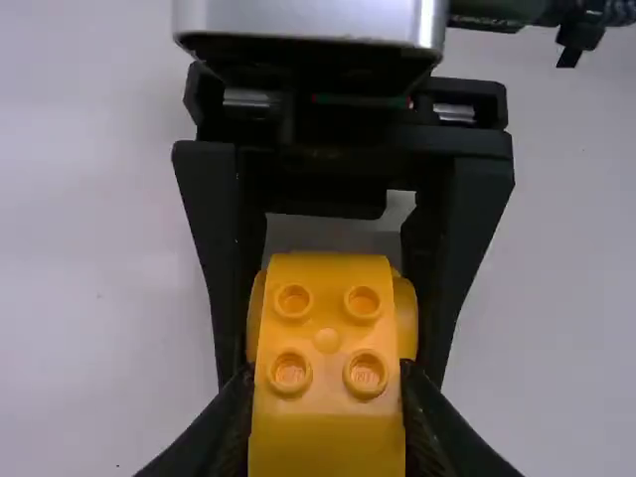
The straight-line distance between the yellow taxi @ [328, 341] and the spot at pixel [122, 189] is 6 in.
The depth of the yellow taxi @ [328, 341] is 4 in.
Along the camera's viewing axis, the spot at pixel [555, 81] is 11 in out.
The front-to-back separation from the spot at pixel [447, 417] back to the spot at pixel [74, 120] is 6 in.
